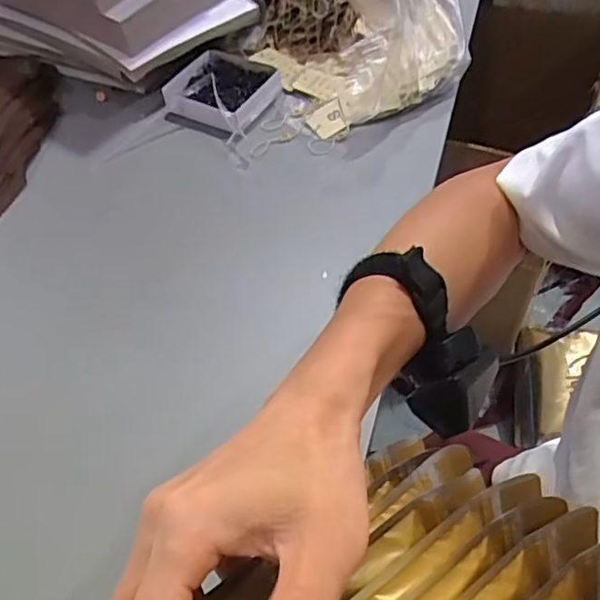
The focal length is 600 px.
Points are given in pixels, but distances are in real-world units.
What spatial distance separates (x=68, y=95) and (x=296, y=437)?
67.6cm

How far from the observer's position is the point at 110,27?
0.725 m

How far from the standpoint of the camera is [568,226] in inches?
13.67

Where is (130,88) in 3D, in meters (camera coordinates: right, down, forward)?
(-0.206, -0.253, 0.765)

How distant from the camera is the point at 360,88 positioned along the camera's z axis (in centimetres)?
66.1

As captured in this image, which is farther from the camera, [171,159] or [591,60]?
[591,60]

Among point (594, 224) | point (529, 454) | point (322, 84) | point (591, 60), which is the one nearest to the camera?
point (594, 224)

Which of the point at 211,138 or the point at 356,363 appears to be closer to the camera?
the point at 356,363

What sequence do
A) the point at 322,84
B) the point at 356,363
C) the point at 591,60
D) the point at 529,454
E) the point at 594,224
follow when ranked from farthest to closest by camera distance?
the point at 591,60, the point at 322,84, the point at 529,454, the point at 594,224, the point at 356,363

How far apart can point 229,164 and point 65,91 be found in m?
0.258

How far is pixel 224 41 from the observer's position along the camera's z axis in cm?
79.4

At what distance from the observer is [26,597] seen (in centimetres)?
39.7

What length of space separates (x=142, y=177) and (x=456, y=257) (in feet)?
1.412

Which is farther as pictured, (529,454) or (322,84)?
(322,84)

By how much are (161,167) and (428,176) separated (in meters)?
0.289

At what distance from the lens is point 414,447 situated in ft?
1.000

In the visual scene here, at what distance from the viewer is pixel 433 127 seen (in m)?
0.705

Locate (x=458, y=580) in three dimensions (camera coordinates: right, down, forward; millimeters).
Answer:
(59, 104, 213)

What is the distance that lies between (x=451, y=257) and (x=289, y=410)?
0.477 ft

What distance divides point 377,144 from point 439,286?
39.2 cm

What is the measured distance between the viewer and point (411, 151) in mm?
678

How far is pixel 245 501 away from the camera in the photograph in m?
0.209

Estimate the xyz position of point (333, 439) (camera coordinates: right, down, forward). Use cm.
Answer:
(1.4, 5.8, 24.1)
